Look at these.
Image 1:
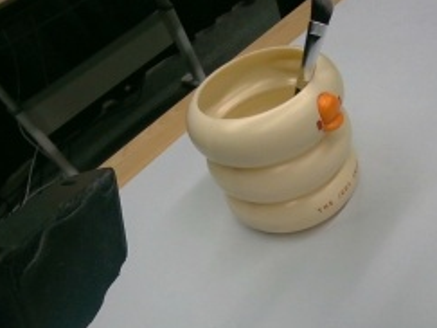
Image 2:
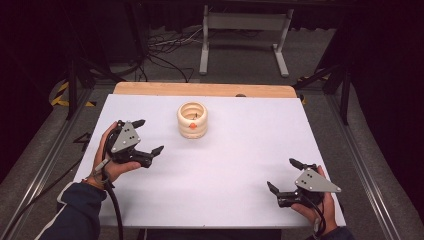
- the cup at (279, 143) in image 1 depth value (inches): 8.7
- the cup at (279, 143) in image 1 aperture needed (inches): 3.6
